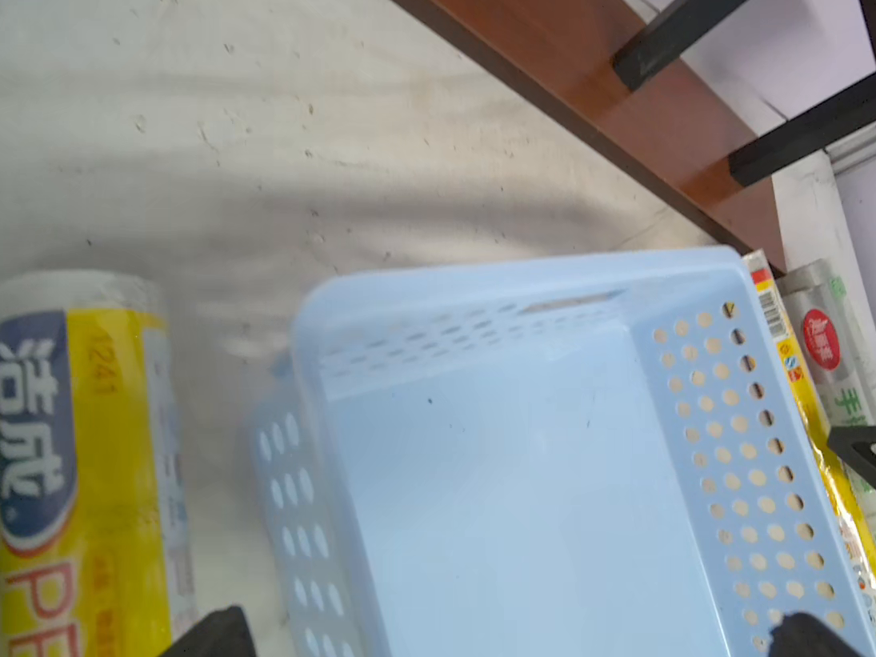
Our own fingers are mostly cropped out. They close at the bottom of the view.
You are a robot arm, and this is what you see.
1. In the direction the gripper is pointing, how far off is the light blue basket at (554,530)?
Around 13.4 centimeters.
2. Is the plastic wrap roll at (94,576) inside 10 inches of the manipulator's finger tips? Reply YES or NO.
YES.
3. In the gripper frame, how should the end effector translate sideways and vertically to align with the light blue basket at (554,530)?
Right: 1.7 centimeters / down: 11.0 centimeters.
